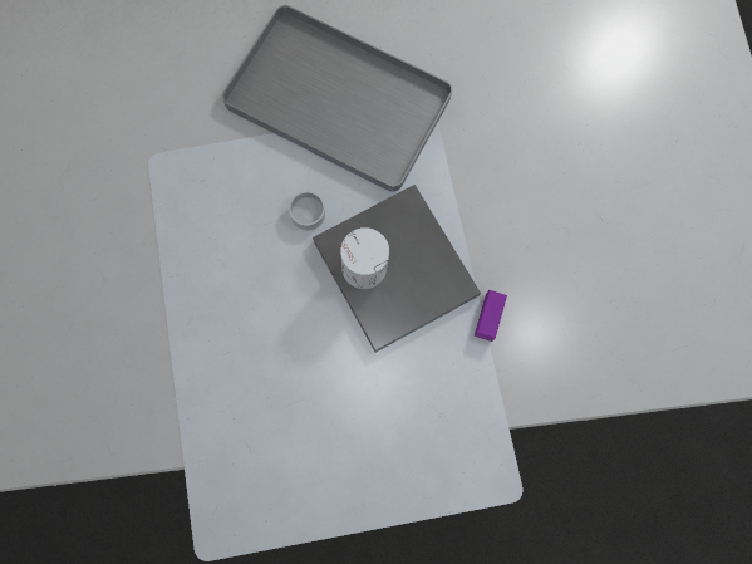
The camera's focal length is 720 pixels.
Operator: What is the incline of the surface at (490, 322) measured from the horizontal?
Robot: 0 deg
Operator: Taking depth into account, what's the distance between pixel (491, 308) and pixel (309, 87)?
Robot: 288 mm
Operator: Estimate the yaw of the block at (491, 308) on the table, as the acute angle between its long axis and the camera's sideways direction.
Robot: 72 deg
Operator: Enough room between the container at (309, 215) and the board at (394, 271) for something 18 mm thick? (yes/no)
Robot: No
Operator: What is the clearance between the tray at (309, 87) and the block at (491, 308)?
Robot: 131 mm
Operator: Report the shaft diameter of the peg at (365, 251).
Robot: 42 mm
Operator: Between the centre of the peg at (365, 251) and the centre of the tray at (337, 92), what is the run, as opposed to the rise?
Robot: 181 mm
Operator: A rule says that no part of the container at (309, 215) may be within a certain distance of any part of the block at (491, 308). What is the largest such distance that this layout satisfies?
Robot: 169 mm
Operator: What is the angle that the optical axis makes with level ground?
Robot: 76 deg
